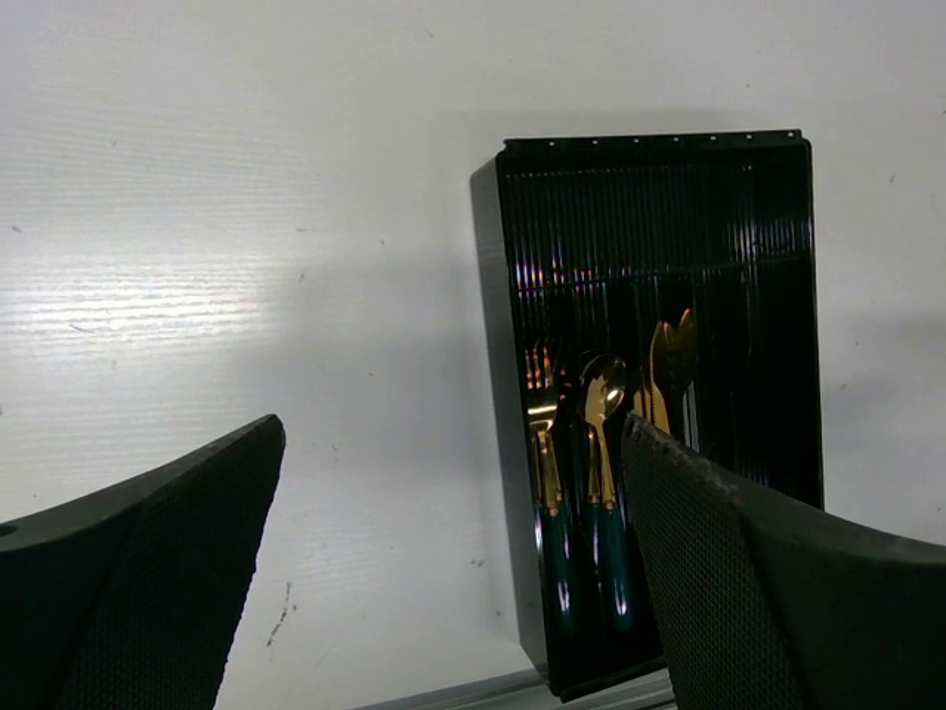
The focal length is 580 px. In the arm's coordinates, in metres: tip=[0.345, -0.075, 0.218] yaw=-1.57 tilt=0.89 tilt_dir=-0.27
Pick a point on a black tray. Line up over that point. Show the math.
Black tray: at (618, 232)
Spot straight below the gripper: (356, 375)
Error right in the picture ≈ 0.168 m
Error up in the picture ≈ 0.093 m
Picture right, in the arm's axes = (cos(yaw), sin(yaw)) = (cos(-1.57), sin(-1.57)) = (0.001, -1.000)
Picture up, in the arm's axes = (-sin(yaw), cos(yaw)) = (1.000, 0.001)
Move = error right * picture right + error up * picture up = 0.168 * (0.001, -1.000) + 0.093 * (1.000, 0.001) = (0.093, -0.168) m
Goal = tip + move = (0.345, -0.075) + (0.093, -0.168) = (0.438, -0.243) m
Length of the move = sqrt(0.093^2 + (-0.168)^2) = 0.192 m
Lined up before moving (within 0.02 m)? 0.192 >= 0.02, so no
